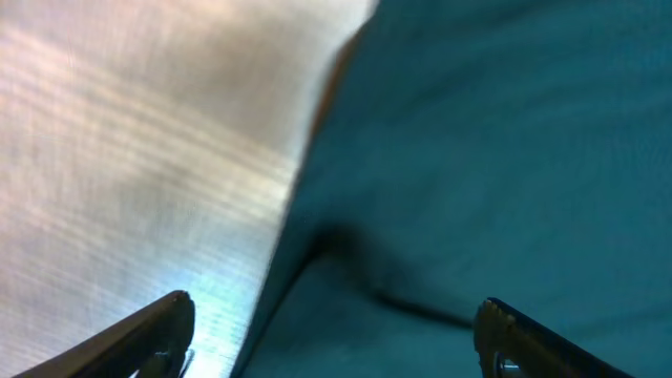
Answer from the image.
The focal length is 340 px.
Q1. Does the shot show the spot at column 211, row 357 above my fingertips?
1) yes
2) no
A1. 2

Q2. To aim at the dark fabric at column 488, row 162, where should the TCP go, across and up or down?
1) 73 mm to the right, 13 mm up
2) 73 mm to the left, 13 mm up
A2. 1

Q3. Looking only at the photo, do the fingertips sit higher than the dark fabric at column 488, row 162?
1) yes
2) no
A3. 2

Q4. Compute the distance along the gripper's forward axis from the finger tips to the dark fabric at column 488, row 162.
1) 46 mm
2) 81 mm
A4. 2

